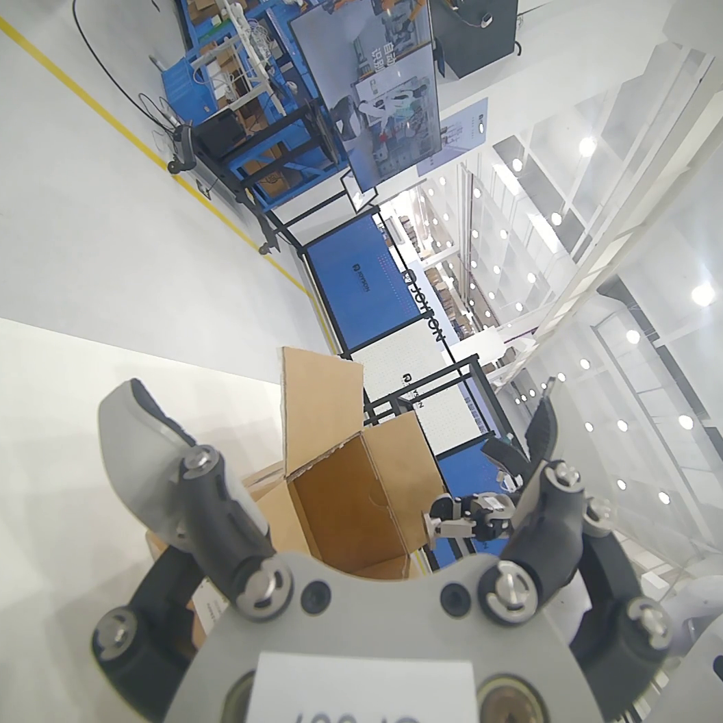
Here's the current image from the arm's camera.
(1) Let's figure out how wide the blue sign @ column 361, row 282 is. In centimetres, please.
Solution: approximately 86.5 cm
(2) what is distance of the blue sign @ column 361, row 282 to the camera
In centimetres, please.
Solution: approximately 365.0 cm
